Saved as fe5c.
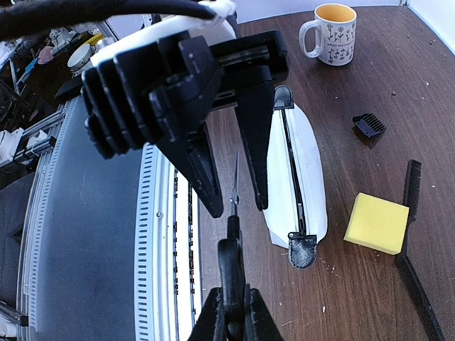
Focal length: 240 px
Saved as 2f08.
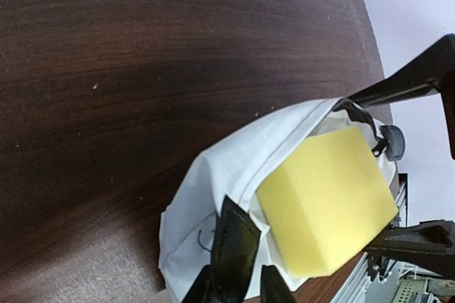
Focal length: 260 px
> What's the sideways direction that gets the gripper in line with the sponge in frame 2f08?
right
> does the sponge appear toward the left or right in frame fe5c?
right
